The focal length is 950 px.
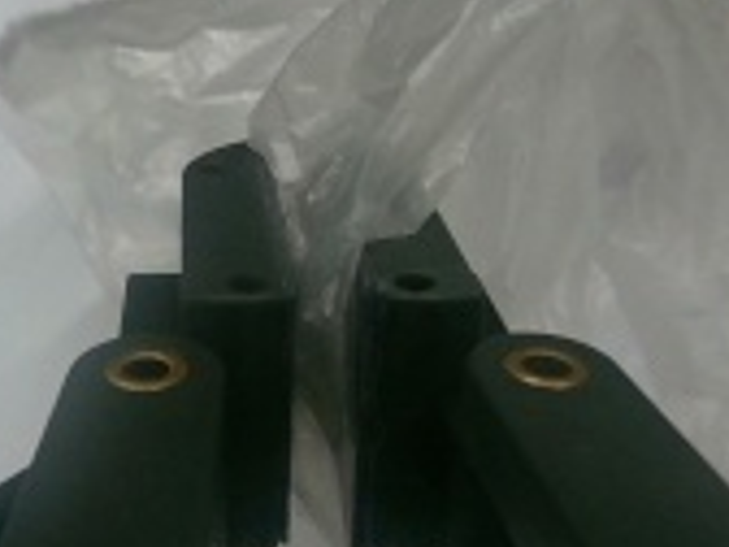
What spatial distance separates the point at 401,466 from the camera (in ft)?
0.28

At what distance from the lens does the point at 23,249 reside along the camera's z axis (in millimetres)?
265

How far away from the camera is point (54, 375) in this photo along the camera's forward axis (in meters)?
0.24

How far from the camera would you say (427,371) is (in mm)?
84

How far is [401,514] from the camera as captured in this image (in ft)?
0.29

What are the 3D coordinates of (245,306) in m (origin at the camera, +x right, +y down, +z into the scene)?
(-0.011, 0.003, 0.082)

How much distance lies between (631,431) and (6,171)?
25.7 cm

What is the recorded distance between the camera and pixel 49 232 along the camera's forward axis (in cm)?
26.7

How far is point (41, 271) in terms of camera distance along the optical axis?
0.26m

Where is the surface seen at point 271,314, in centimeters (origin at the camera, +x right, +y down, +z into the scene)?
(-0.8, 0.4, 8.3)

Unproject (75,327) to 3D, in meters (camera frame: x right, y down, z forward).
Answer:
(-0.077, 0.015, 0.245)

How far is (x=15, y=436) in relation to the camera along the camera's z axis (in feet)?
0.75

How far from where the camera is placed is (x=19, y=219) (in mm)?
273
